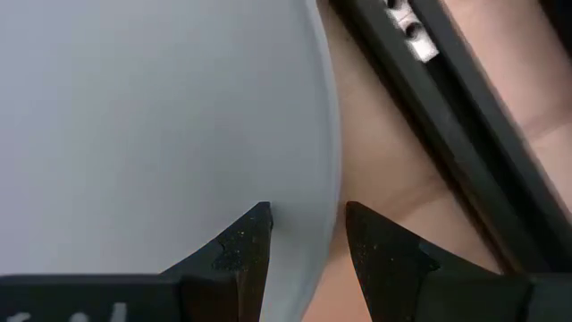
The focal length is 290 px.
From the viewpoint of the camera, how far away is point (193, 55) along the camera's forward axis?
106 mm

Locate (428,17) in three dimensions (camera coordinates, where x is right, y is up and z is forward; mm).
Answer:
(44, 45, 88)

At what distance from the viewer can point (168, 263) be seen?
122mm

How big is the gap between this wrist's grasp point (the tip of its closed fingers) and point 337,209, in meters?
0.010

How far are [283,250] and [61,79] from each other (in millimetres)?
110

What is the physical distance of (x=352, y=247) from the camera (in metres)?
0.098

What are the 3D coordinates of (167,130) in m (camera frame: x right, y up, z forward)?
(-0.045, 0.013, 0.112)

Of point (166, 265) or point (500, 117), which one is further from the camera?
point (166, 265)

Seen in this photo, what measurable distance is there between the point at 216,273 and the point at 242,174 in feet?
0.188

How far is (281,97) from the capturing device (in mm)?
105

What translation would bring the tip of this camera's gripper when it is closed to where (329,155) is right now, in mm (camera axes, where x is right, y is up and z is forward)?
(6, 22, -2)

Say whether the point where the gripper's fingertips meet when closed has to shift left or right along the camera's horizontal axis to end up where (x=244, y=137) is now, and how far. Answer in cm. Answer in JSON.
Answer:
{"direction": "left", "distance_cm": 2.5}

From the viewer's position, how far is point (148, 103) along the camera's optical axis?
111 mm

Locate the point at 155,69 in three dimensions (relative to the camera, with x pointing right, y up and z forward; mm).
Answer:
(-48, 35, 108)

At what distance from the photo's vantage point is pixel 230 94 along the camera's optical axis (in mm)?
107

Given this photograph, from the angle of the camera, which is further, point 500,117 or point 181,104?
point 181,104

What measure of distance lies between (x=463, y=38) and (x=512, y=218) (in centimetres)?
5.9

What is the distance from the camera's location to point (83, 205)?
12.2 cm

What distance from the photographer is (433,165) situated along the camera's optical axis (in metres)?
0.108

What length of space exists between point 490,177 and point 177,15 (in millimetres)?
119

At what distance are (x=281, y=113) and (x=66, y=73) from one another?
0.278 feet

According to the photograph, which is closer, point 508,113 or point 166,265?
point 508,113

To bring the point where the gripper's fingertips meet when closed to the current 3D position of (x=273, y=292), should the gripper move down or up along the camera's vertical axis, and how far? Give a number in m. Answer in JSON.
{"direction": "down", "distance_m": 0.034}

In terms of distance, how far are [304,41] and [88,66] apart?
8.3 centimetres

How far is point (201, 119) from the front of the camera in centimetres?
11.0
